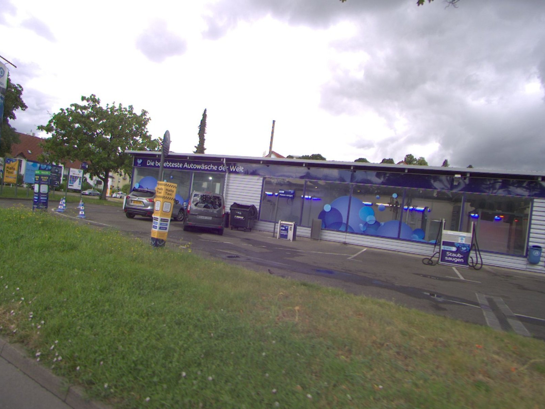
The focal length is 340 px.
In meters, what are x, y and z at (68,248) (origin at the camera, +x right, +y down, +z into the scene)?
(-3.62, 0.75, 5.78)

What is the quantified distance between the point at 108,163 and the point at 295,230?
20684mm

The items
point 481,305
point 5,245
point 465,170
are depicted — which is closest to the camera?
point 5,245

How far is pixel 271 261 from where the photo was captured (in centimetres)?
926

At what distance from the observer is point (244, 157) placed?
1919 centimetres

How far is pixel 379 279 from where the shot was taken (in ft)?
29.1

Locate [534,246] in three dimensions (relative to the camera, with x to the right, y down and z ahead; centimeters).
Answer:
(1091, 172, 1460)

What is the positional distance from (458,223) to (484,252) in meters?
4.09

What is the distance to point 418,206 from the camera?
20.9 m

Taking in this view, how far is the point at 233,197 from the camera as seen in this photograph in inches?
792

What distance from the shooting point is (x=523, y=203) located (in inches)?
735

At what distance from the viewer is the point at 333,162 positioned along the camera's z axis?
1727cm

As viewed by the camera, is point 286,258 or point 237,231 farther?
point 237,231

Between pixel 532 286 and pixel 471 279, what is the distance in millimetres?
1979

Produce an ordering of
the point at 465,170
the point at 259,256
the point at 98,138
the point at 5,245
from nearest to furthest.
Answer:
the point at 5,245 → the point at 259,256 → the point at 465,170 → the point at 98,138

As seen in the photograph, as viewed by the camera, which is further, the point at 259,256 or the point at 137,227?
the point at 137,227

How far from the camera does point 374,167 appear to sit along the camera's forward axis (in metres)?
17.2

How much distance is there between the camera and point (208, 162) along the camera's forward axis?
20902mm

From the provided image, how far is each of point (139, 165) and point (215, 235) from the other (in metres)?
11.1

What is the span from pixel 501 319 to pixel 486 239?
49.4 feet

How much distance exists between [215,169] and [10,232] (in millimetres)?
14774

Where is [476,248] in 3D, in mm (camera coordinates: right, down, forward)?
(9565, 2008, 16325)

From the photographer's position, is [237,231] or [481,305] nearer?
[481,305]
